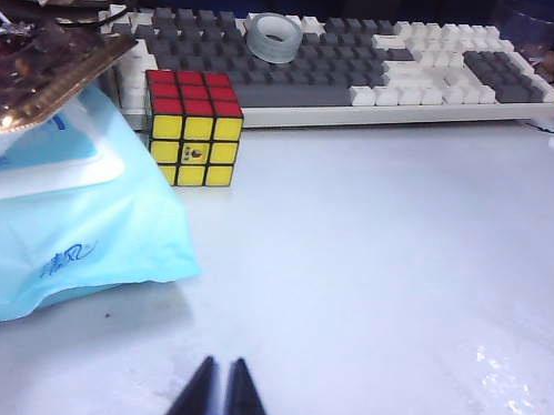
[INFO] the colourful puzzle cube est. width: 5.4 centimeters
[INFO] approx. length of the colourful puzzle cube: 7.6 centimeters
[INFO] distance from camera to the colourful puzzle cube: 29.7 centimeters
